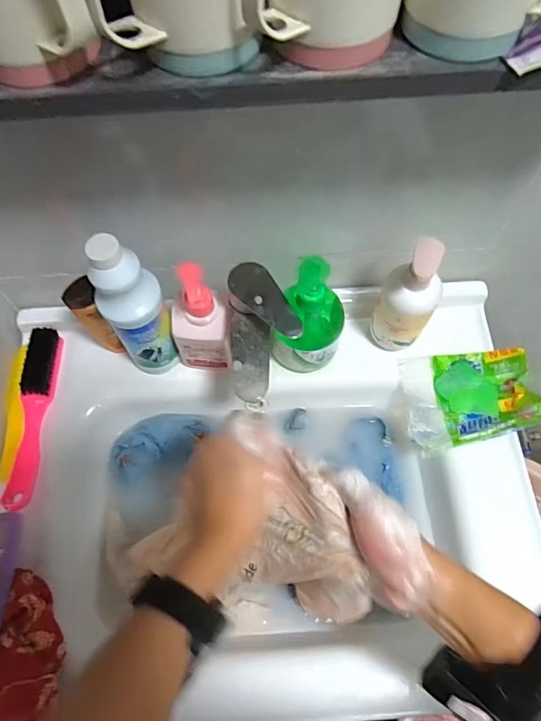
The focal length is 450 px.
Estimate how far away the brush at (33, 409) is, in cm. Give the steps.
Edges: (49, 328), (12, 511)
Actual size parallel to the image plane ≈ 22.1 cm
Apparent size = √((49 - 12)² + (511 - 328)²) = 187 px
Depth = focal length × actual size / apparent size = 450 × 22.1 / 187 = 53.2 cm
